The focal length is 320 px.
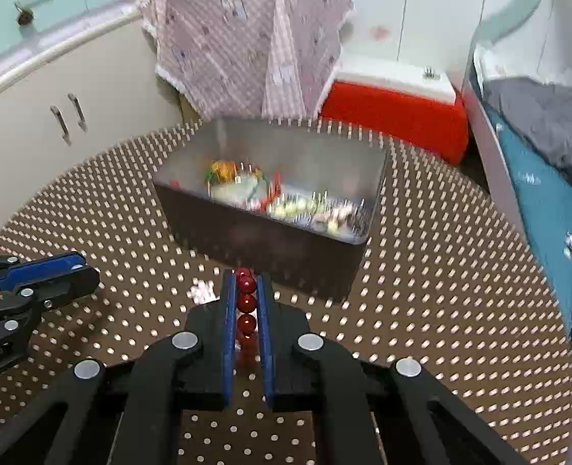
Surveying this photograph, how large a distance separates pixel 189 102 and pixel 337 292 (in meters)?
1.069

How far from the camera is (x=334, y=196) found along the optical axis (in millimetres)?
264

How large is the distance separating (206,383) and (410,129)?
1.422m

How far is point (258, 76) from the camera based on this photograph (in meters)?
0.889

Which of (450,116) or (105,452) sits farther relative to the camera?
(450,116)

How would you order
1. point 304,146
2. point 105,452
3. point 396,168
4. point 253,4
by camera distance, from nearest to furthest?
1. point 105,452
2. point 304,146
3. point 396,168
4. point 253,4

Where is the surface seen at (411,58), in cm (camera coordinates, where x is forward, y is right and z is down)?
(132.9, 66.5, -84.3)

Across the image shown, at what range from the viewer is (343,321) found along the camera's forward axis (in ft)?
0.666

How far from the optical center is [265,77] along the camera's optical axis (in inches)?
34.79

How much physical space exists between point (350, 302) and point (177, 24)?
1.035m

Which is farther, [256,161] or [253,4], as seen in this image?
[253,4]

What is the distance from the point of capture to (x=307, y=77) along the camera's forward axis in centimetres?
103.5

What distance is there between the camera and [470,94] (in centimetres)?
120.2

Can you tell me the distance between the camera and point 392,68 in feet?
4.194

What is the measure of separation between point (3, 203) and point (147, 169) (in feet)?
1.880

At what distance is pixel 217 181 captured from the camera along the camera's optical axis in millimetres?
269

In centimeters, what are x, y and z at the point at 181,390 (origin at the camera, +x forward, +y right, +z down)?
(6.5, -2.3, 3.8)

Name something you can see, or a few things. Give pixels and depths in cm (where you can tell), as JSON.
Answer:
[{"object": "metal box", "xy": [260, 237], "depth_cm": 18.7}, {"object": "cream cabinet", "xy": [40, 135], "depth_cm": 58.8}, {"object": "pink checked cloth", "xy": [245, 43], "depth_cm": 83.0}, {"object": "red bead bracelet", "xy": [246, 304]}]
